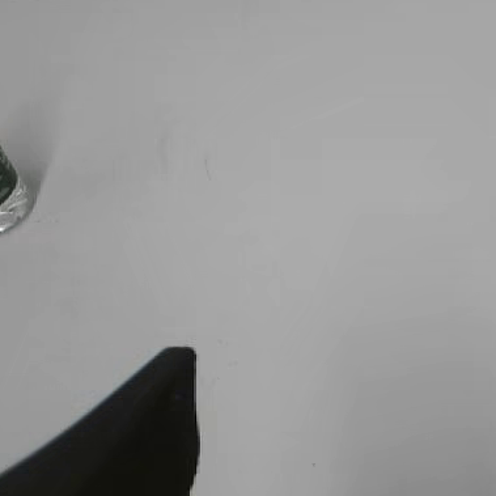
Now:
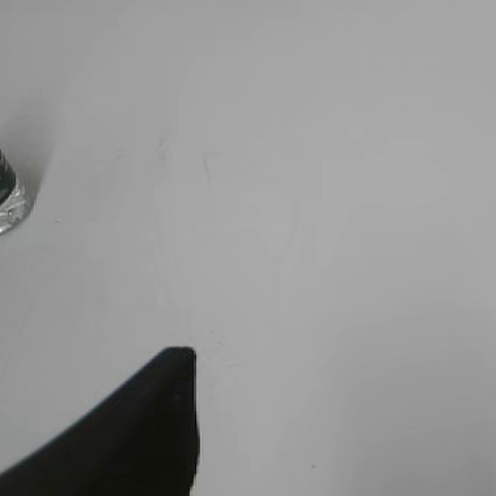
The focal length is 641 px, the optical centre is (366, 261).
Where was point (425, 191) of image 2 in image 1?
[426, 192]
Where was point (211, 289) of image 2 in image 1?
[212, 289]
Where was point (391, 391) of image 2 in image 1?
[392, 392]
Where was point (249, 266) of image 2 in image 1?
[250, 266]
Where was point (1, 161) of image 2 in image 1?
[3, 160]
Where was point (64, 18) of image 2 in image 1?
[65, 17]
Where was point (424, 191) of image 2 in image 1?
[425, 192]
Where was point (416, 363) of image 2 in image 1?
[417, 363]
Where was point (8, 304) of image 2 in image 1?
[9, 303]
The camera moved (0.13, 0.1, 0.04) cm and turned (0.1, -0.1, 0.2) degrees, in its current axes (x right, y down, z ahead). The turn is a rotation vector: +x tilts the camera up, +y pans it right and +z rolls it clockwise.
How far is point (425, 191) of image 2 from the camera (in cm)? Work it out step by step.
Match in image 1: (426, 192)
Lens distortion: small
Without the rotation = (426, 192) rotated by (-0.1, 0.1, -0.2) degrees = (427, 193)
Disparity in x = 427 - 425 = 2 px, too small to triangulate
Estimated depth ≈ 48.7 cm
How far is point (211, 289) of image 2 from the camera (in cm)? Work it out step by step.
Match in image 1: (212, 289)
Lens distortion: small
Without the rotation = (212, 289) rotated by (-0.1, 0.1, -0.2) degrees = (213, 291)
Disparity in x = 213 - 211 = 2 px, too small to triangulate
Estimated depth ≈ 43.4 cm
